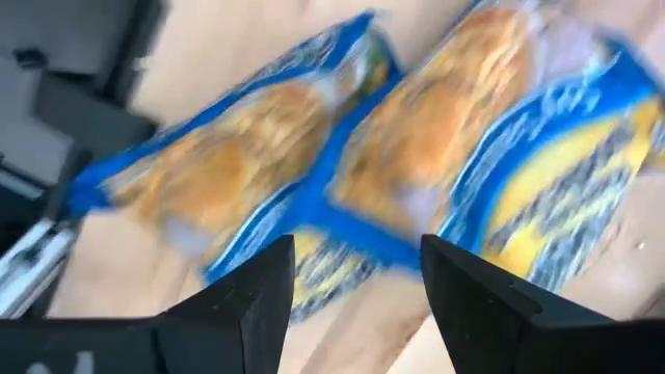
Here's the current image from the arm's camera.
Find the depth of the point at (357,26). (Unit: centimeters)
15.0
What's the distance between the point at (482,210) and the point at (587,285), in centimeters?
12.2
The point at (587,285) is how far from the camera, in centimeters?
18.8
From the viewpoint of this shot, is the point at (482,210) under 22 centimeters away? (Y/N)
Y
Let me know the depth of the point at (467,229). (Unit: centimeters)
12.2
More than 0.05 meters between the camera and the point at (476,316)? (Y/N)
Y
